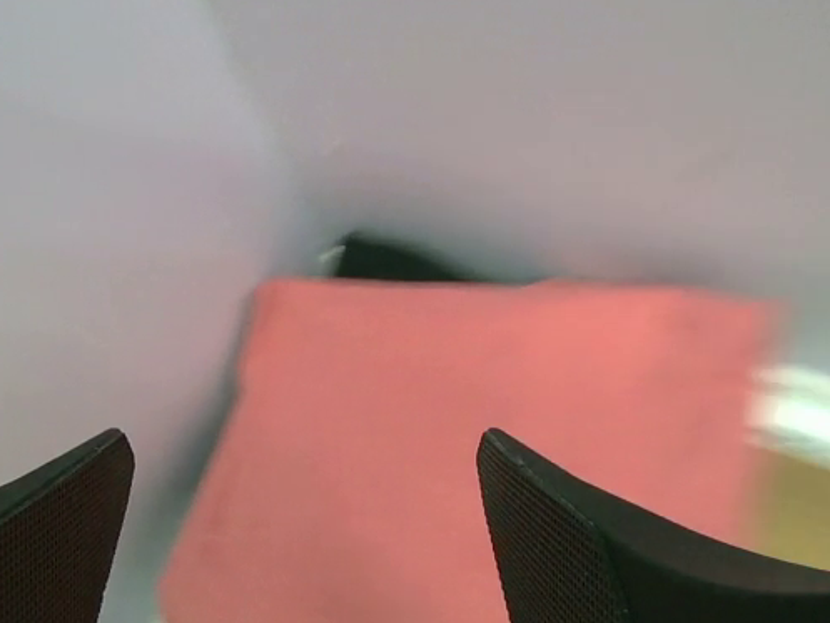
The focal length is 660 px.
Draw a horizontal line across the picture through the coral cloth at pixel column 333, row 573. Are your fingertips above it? yes
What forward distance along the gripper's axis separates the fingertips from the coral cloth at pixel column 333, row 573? 37 millimeters
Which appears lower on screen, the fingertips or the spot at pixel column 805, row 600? the spot at pixel column 805, row 600
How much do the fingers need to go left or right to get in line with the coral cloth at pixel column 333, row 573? right: 9 millimeters
